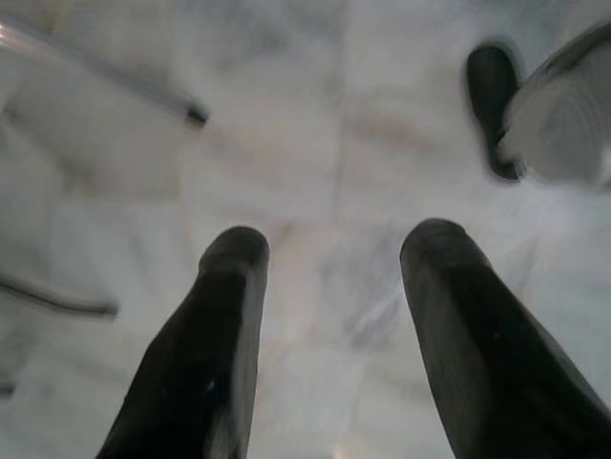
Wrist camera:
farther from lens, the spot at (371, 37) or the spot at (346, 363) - the spot at (346, 363)
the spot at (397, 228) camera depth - 60.1 cm
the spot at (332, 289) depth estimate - 66.3 cm
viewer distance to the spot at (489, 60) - 47.7 cm
